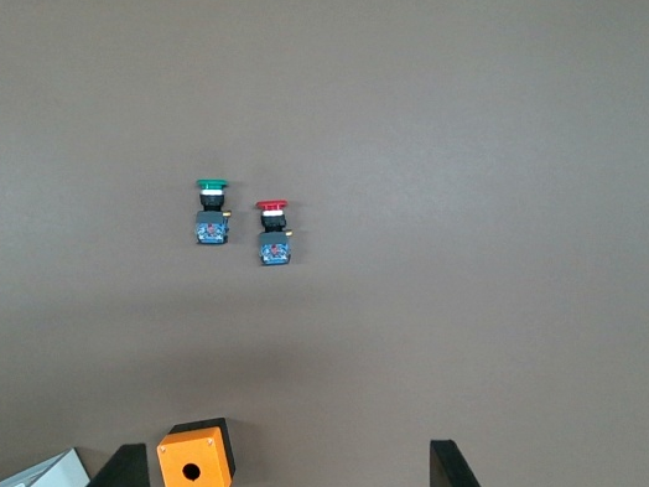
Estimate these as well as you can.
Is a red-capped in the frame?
Yes.
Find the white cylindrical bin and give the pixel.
Not in the image.
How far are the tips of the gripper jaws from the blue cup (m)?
Not in the image.
